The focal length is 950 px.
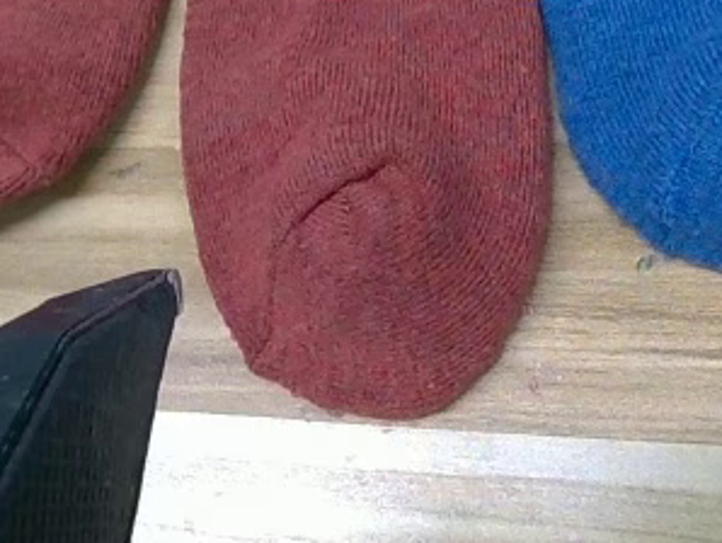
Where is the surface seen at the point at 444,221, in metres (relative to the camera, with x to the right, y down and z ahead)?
(0.016, -0.009, 0.178)

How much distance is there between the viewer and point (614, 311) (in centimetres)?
17.3

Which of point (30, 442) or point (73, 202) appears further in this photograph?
point (73, 202)

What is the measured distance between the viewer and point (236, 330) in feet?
0.623

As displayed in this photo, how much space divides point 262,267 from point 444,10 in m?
0.067

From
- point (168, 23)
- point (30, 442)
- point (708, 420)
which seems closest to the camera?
point (30, 442)

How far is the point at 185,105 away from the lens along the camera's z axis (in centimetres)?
21.0

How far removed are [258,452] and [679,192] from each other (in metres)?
0.093

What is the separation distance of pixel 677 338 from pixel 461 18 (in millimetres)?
80

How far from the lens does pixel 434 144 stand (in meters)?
0.185

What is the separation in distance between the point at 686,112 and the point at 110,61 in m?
0.131

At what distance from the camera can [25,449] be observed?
0.068 meters

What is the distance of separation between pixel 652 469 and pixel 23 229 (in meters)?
0.149

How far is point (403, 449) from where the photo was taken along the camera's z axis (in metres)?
0.178

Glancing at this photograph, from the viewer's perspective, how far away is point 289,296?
0.185 m

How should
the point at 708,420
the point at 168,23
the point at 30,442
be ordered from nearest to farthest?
the point at 30,442, the point at 708,420, the point at 168,23

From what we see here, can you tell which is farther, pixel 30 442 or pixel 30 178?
pixel 30 178

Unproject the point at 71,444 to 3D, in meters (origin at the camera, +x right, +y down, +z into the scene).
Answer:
(-0.022, 0.013, 0.076)

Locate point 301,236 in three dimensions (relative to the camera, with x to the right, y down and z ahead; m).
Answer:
(-0.011, -0.007, 0.186)

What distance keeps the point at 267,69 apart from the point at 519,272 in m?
0.073

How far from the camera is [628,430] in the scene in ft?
0.548

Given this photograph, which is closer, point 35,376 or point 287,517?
point 35,376

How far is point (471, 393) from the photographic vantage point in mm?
176
